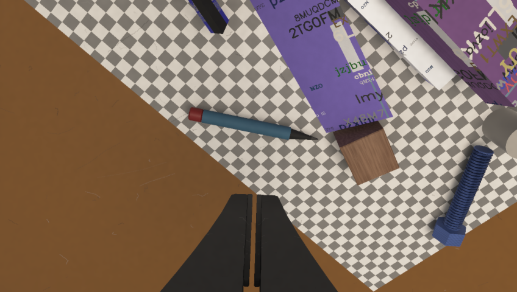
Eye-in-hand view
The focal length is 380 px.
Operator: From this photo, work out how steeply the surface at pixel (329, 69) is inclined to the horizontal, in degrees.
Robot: about 29 degrees
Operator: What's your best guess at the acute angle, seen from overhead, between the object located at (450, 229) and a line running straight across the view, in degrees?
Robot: about 84 degrees
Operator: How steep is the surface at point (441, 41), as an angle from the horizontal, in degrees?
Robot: about 72 degrees
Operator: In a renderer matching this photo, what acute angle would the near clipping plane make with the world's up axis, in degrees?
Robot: about 63 degrees
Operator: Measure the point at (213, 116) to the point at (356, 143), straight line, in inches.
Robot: about 5 inches
